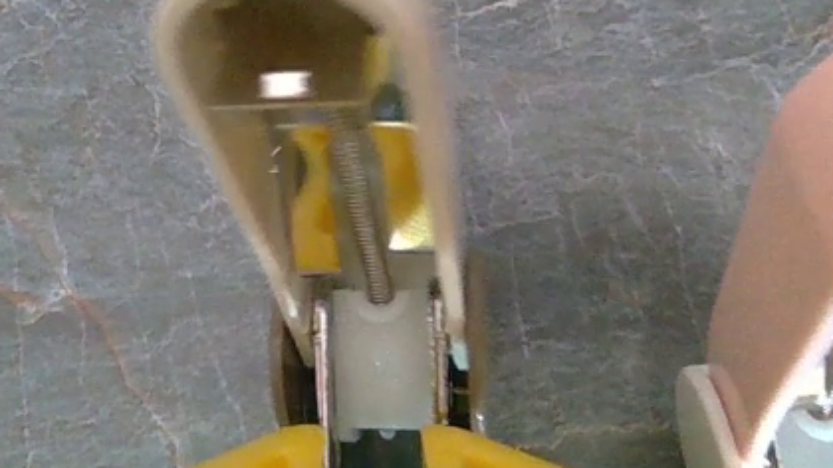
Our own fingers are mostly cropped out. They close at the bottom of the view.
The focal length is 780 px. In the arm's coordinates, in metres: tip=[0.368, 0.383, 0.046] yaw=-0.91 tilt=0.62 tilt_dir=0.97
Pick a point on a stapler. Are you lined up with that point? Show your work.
Stapler: at (320, 4)
Going straight down, the gripper lands at: (390, 456)
Error right in the picture ≈ 0.002 m
Error up in the picture ≈ 0.044 m
Picture right, in the arm's axes = (cos(yaw), sin(yaw)) = (cos(-0.91), sin(-0.91)) = (0.614, -0.790)
Picture up, in the arm's axes = (-sin(yaw), cos(yaw)) = (0.790, 0.614)
Move = error right × picture right + error up × picture up = 0.002 × (0.614, -0.790) + 0.044 × (0.790, 0.614) = (0.036, 0.025) m
Target = tip + move = (0.368, 0.383) + (0.036, 0.025) = (0.404, 0.408) m
Distance to move = √(0.036² + 0.025²) = 0.044 m
Lined up (within 0.02 m)? 0.044 ≥ 0.02, so no
